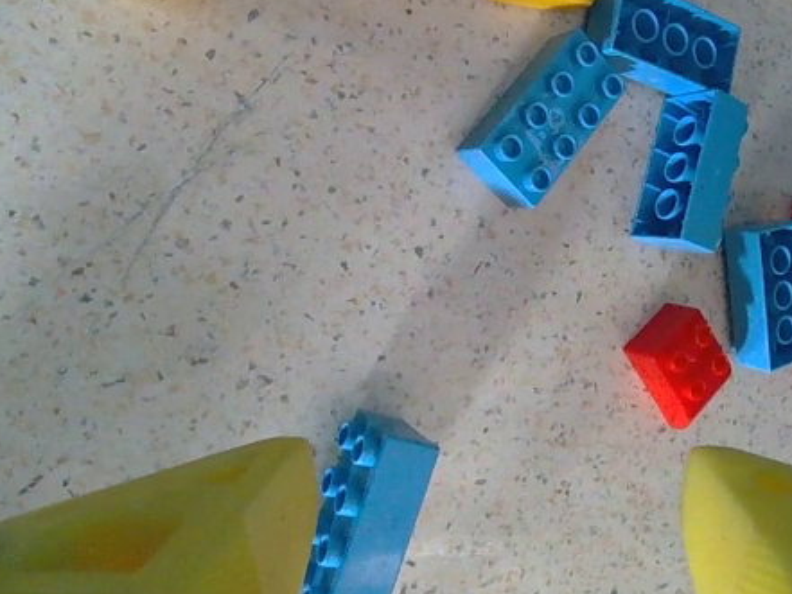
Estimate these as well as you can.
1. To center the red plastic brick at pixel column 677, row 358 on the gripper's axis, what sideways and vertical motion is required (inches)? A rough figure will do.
Shift 3 in to the right and 4 in down.
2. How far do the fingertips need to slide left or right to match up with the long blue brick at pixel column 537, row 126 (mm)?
13 mm to the right, more or less.
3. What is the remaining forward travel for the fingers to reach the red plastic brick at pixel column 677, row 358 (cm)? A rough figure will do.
Around 16 cm forward.
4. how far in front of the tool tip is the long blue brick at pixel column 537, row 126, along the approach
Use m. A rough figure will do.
That'd be 0.17 m.
